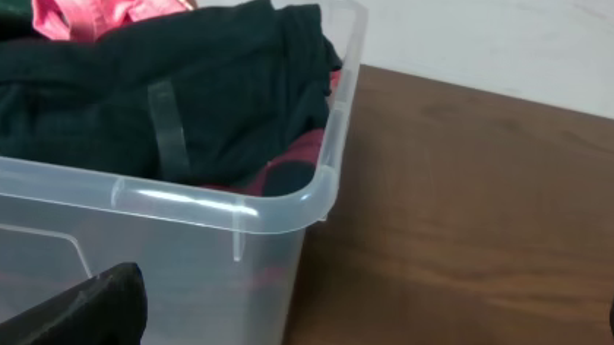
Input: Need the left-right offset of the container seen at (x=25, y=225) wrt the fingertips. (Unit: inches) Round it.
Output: Just about 5 in to the left.
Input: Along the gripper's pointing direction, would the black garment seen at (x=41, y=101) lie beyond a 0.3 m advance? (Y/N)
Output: N
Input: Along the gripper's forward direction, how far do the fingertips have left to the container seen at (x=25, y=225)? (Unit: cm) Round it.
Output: Roughly 8 cm.
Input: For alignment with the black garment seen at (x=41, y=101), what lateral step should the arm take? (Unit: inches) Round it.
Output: Should be 6 in to the left.
